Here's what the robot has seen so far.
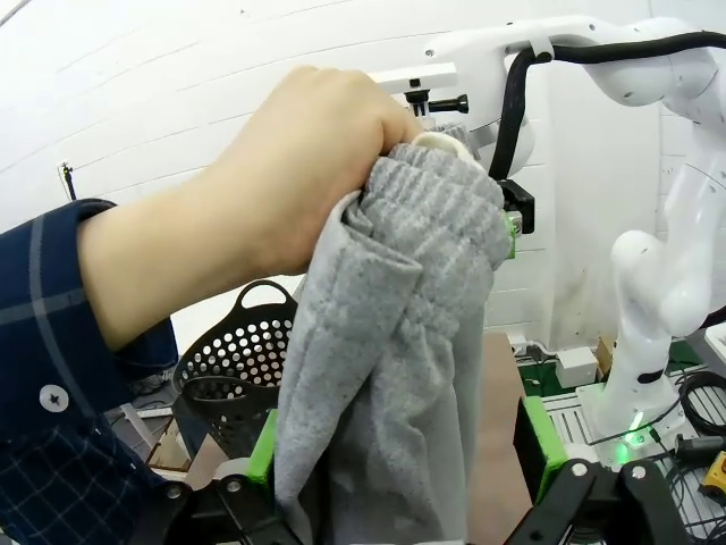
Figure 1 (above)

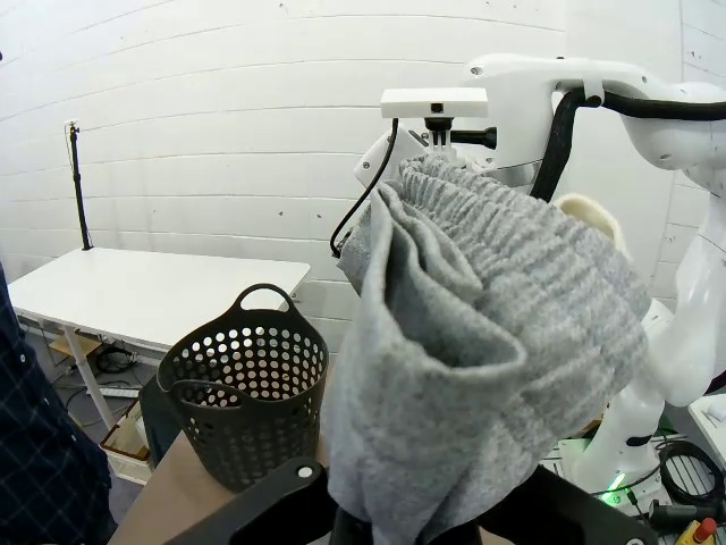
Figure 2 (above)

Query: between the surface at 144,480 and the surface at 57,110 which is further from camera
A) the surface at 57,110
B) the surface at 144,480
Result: A) the surface at 57,110
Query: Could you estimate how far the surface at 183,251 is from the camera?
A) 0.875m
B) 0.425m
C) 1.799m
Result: C) 1.799m
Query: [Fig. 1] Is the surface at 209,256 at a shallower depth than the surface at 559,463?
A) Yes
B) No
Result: B) No
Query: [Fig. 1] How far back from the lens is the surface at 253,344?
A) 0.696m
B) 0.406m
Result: A) 0.696m
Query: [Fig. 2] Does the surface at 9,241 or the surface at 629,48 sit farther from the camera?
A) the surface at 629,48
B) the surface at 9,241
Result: B) the surface at 9,241
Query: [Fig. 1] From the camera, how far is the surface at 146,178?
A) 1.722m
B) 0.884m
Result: A) 1.722m
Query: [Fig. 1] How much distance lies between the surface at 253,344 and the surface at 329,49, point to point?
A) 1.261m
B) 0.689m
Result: A) 1.261m
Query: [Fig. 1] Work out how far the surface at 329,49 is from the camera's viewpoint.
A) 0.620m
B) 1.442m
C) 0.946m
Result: B) 1.442m
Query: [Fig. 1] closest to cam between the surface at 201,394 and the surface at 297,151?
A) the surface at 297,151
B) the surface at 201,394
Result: A) the surface at 297,151
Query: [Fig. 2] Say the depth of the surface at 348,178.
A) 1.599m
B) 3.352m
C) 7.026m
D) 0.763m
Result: A) 1.599m
